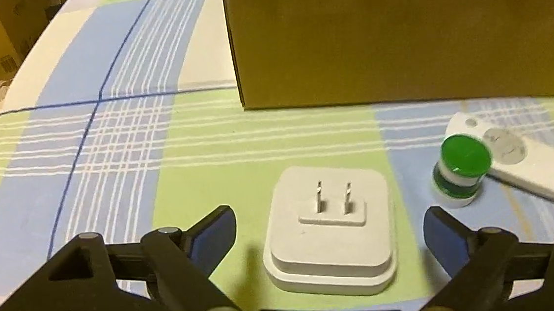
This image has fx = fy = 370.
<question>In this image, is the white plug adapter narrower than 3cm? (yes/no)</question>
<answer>no</answer>
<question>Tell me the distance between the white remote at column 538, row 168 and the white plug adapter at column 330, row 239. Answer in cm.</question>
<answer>14.3cm</answer>
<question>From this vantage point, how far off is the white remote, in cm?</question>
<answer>20.7cm</answer>
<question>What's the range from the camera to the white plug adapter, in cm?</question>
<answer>15.9cm</answer>
